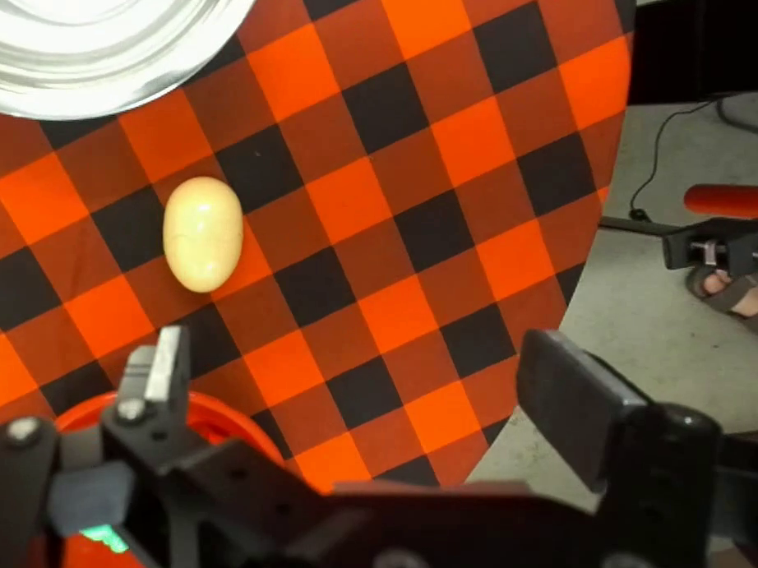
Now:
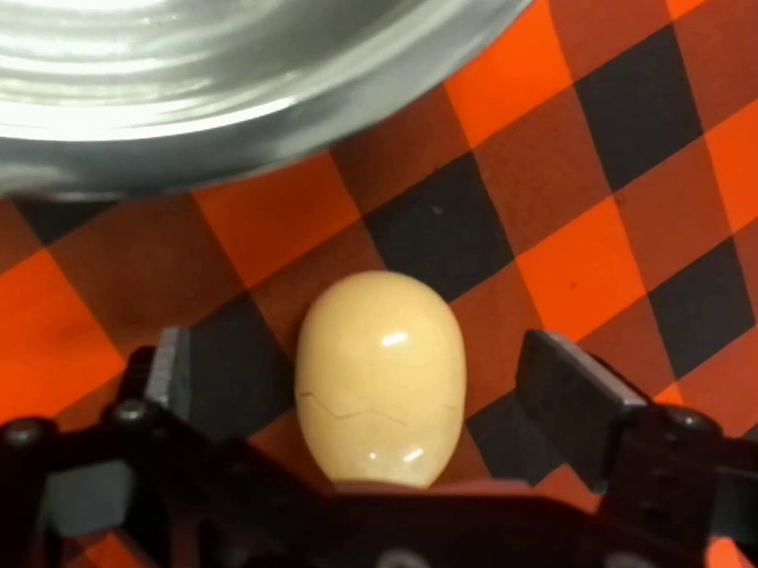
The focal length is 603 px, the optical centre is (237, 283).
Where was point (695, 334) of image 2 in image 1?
[428, 246]
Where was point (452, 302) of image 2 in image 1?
[265, 205]
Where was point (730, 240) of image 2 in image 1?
[452, 191]
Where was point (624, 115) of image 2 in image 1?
[375, 110]
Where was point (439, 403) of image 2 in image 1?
[215, 236]
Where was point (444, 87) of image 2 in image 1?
[262, 88]
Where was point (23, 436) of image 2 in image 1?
on the gripper
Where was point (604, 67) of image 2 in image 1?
[361, 83]
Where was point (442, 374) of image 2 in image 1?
[219, 223]
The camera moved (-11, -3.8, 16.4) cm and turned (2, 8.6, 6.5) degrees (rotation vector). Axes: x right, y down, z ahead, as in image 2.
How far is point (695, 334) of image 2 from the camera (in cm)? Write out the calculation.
Same point in image 1: (428, 246)
Lens distortion: small
Without the rotation = (428, 246) rotated by (-2, -8.6, -6.5) degrees = (328, 252)
Shift in x = 328 - 695 = -367 px
Pixels from centre = 328 - 237 = 91 px
Depth = (focal length * move right - pixels from centre * move ahead) / shift = (603 * (-11) - 91 * 16.4) / (-367) = (-6633 - 1492.4) / (-367) = -8125.4 / (-367) = 22.1 cm
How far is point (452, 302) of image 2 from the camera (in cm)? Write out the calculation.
Same point in image 1: (265, 205)
Lens distortion: small
Without the rotation = (265, 205) rotated by (-2, -8.6, -6.5) degrees = (167, 228)
Shift in x = 167 - 452 = -285 px
Pixels from centre = 167 - 237 = -70 px
Depth = (focal length * move right - pixels from centre * move ahead) / shift = (603 * (-11) - (-70) * 16.4) / (-285) = (-6633 - (-1148)) / (-285) = -5485 / (-285) = 19.2 cm
